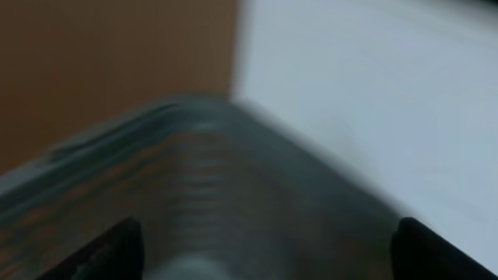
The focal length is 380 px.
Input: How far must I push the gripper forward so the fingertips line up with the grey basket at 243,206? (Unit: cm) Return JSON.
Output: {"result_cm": 26.5}
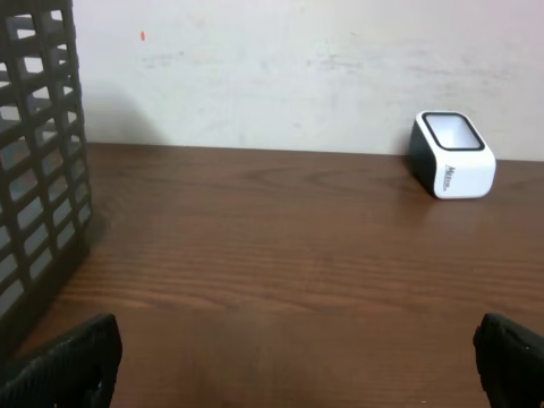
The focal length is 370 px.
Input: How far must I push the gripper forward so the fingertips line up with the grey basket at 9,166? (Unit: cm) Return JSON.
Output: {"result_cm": 15.4}
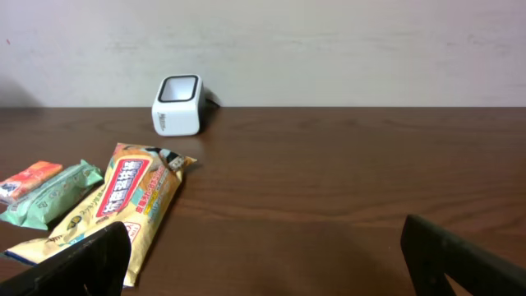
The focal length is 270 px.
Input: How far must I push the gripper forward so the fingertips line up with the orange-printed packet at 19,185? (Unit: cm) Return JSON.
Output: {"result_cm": 23.2}
